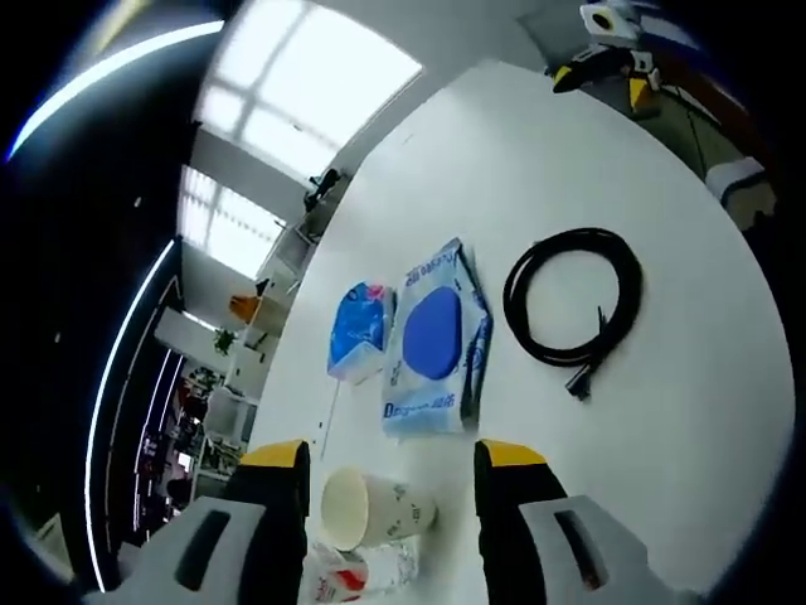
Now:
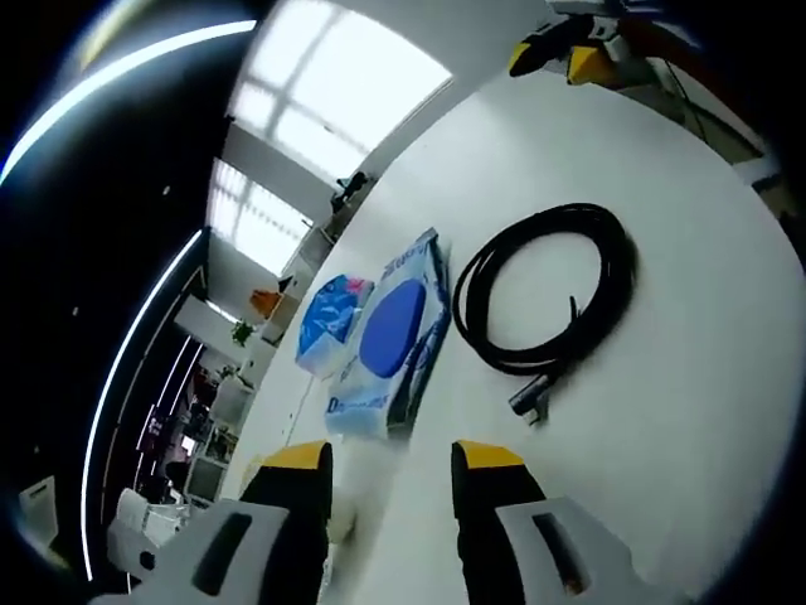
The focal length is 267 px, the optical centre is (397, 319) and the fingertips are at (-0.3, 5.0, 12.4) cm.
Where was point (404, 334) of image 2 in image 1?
[451, 339]
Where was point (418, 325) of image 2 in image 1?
[461, 330]
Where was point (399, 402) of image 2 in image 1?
[465, 400]
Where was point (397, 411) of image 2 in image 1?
[464, 408]
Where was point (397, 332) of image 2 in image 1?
[443, 337]
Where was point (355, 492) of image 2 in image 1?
[429, 487]
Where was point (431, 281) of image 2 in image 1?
[466, 289]
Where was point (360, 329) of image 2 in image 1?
[398, 335]
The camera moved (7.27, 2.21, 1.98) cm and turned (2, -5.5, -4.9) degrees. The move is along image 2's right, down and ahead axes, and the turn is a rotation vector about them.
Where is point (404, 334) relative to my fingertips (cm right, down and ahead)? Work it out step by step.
Match in image 1: (451, 339)
Lens distortion: small
With the camera's turn undone = (451, 339) rotated by (-2, 5.5, 4.9) degrees = (476, 355)
Shift in x = 476 − 404 = 72 px
Pixels from centre = 476 − 397 = 79 px
Depth = (focal length × move right − pixels from centre × move ahead) ÷ shift = (267 × 7.27 − 79 × 1.98) ÷ 72 = (1941.09 − 156.42) ÷ 72 = 1784.67 ÷ 72 = 24.8 cm
Right of the camera = (x − centre x) × depth ÷ focal length = (404 − 397) × 24.8 ÷ 267 = 0.7 cm
Down from the camera = (y − centre y) × depth ÷ focal length = (334 − 319) × 24.8 ÷ 267 = 1.4 cm
Offset = (right, down, depth) − fingertips = (0.7, 1.4, 24.8) − (-0.3, 5.0, 12.4) = (1.0, -3.6, 12.4) cm
Between the fingers? no
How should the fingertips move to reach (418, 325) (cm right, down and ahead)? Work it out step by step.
Match in image 1: (461, 330)
Lens distortion: small
With the camera's turn undone = (461, 330) rotated by (-2, 5.5, 4.9) degrees = (487, 347)
Shift in x = 487 − 418 = 69 px
Pixels from centre = 487 − 397 = 90 px
Depth = (focal length × move right − pixels from centre × move ahead) ÷ shift = (267 × 7.27 − 90 × 1.98) ÷ 69 = (1941.09 − 178.2) ÷ 69 = 1762.89 ÷ 69 = 25.5 cm
Right of the camera = (x − centre x) × depth ÷ focal length = (418 − 397) × 25.5 ÷ 267 = 2.0 cm
Down from the camera = (y − centre y) × depth ÷ focal length = (325 − 319) × 25.5 ÷ 267 = 0.6 cm
Offset = (right, down, depth) − fingertips = (2.0, 0.6, 25.5) − (-0.3, 5.0, 12.4) = (2.3, -4.4, 13.1) cm
Between the fingers? no
